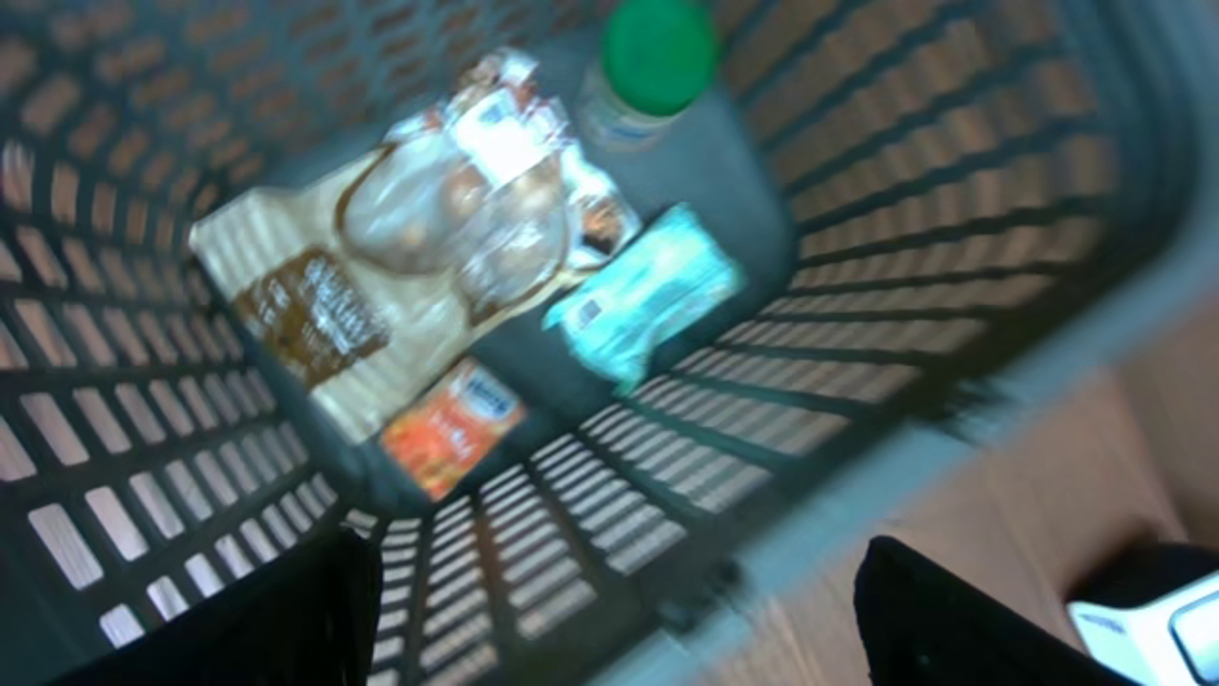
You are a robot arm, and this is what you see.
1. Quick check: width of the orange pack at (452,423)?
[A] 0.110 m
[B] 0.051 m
B
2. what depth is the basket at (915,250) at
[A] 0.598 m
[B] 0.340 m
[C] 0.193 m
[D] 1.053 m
B
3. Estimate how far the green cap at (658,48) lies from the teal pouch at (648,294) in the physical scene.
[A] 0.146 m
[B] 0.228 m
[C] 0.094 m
A
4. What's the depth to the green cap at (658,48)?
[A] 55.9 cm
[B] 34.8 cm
B
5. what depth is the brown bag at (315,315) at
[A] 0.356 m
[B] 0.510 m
A
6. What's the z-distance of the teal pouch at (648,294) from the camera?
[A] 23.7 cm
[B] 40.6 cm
B
